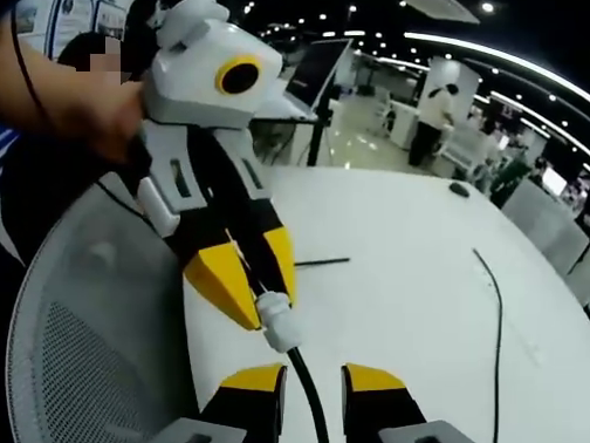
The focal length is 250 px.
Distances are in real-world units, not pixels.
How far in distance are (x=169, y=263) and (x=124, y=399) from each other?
22.7 cm

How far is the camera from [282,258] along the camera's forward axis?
0.474ft

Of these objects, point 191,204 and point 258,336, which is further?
point 258,336

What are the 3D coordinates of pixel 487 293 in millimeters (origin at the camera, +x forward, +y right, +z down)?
(407, 424, 147)

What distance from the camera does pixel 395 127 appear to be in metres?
4.008

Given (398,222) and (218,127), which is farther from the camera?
(398,222)

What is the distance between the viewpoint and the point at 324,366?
0.263 m

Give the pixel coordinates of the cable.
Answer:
(311,393)

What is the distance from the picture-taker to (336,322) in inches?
12.51

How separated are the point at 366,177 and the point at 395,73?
232.97 inches

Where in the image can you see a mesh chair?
(95, 365)

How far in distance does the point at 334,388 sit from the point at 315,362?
4.1cm

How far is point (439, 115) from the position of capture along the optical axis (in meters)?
2.806

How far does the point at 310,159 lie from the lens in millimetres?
862

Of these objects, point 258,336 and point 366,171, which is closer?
point 258,336

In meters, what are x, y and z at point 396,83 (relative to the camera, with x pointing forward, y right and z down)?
(4.959, 2.371, -3.381)

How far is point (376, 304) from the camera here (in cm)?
35.4

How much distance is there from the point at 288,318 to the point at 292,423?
0.610 ft

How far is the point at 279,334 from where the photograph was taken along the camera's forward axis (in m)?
0.110
